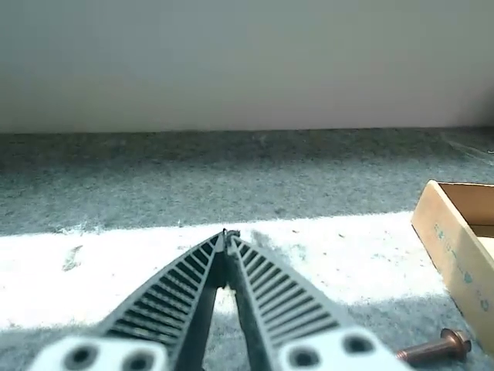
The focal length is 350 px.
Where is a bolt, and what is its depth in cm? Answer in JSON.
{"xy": [453, 345], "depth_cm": 22.8}
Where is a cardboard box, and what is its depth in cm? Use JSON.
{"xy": [453, 214], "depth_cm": 27.7}
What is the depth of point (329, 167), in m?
0.421
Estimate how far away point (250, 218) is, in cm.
33.4
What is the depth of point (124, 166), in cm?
39.1
